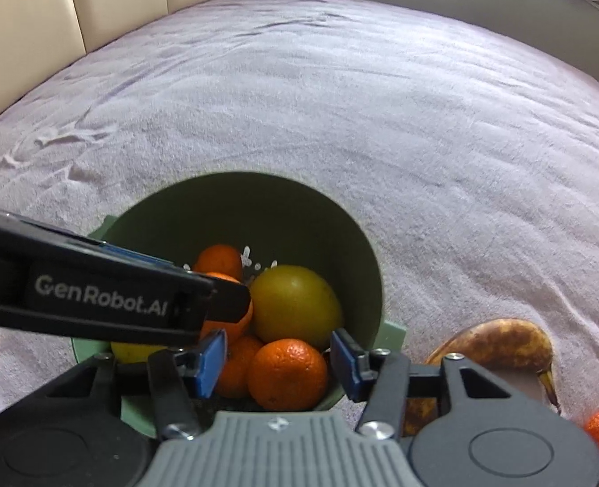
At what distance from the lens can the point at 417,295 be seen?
0.271 m

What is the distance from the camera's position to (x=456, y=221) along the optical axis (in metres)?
0.323

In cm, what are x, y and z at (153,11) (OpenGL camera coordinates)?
(-58.6, 97.8, -104.8)

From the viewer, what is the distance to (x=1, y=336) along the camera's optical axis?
0.758 ft

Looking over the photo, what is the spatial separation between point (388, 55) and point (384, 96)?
250mm

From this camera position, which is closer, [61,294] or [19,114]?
[61,294]

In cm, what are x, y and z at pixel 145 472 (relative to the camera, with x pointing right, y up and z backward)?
(-2.6, -3.8, -4.2)

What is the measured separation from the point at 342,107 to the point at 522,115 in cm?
37.1

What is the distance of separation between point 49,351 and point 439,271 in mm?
364

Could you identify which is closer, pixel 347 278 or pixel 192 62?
pixel 347 278

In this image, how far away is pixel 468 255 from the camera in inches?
11.58

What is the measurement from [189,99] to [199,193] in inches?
13.68

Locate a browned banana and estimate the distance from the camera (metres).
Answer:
(494,340), 0.205 metres

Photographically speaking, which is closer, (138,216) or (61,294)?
(61,294)

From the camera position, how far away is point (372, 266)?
0.203 meters

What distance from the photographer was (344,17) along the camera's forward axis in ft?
3.062

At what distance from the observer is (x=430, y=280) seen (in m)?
0.281

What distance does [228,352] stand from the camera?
0.205 meters
